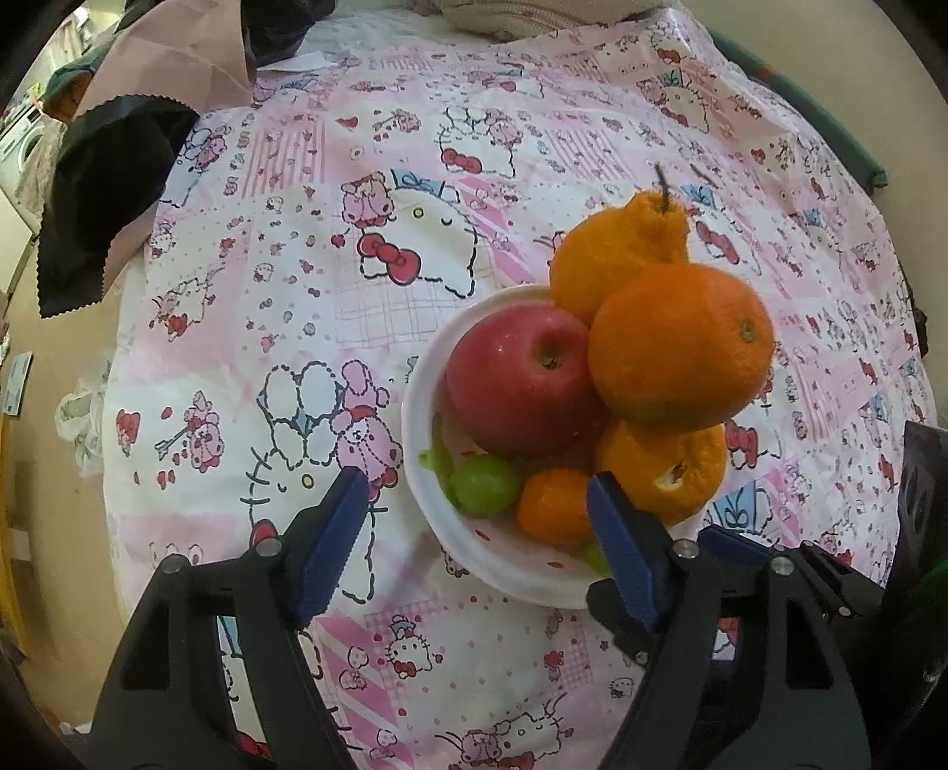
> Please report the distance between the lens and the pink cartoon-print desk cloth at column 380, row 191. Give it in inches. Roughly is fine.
11 in
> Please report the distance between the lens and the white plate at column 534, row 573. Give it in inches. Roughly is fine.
7 in
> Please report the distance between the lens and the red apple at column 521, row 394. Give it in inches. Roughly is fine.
6 in
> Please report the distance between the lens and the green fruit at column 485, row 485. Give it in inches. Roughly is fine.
7 in
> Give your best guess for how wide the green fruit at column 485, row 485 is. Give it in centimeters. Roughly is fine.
3 cm
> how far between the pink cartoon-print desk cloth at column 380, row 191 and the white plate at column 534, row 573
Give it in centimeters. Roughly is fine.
30 cm
